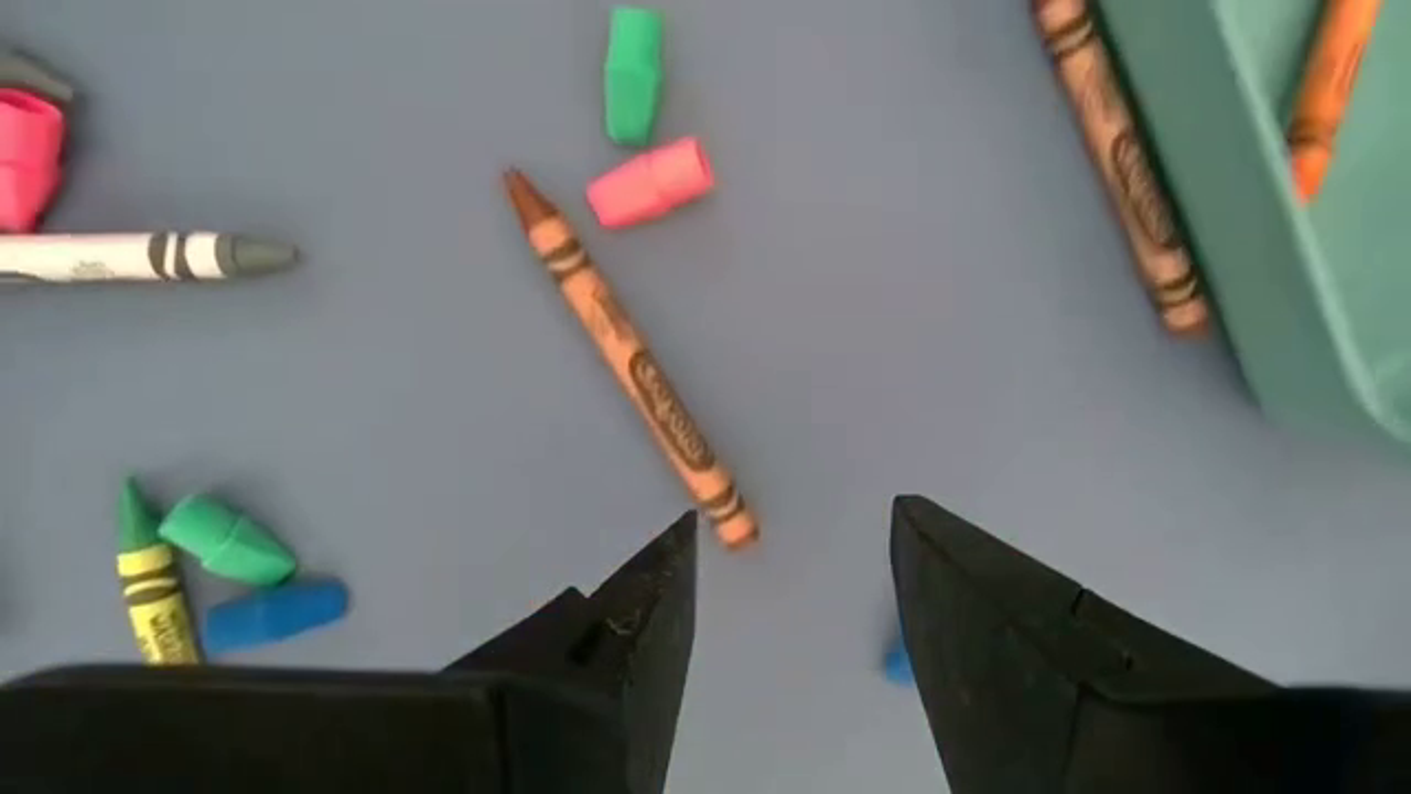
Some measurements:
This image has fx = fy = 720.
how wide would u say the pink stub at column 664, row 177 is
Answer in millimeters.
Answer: 12 mm
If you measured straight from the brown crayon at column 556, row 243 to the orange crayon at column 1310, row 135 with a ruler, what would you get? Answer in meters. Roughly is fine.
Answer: 0.16 m
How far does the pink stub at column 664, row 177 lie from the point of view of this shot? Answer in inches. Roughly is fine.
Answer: 6 in
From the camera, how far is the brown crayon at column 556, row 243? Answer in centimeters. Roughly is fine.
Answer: 14 cm
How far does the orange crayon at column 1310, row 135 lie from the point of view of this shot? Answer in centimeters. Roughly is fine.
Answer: 15 cm
